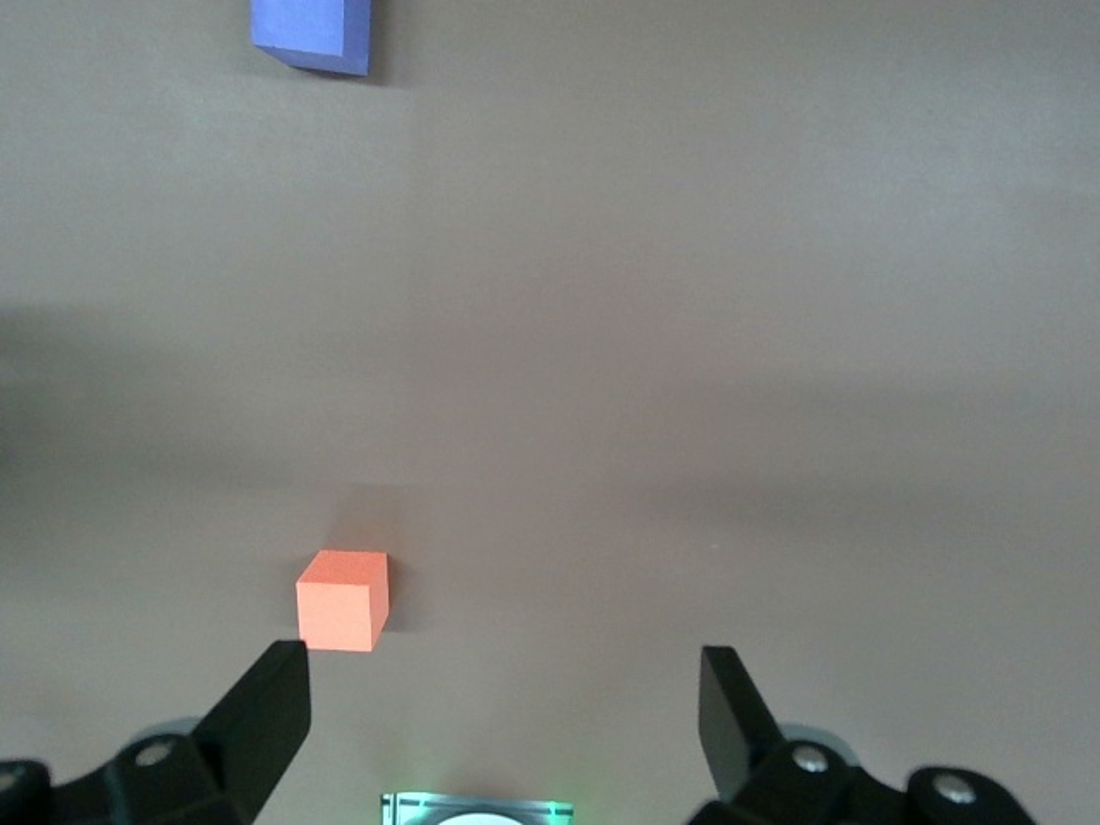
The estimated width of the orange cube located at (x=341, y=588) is seven centimetres.
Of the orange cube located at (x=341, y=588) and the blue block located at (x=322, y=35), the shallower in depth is the blue block.
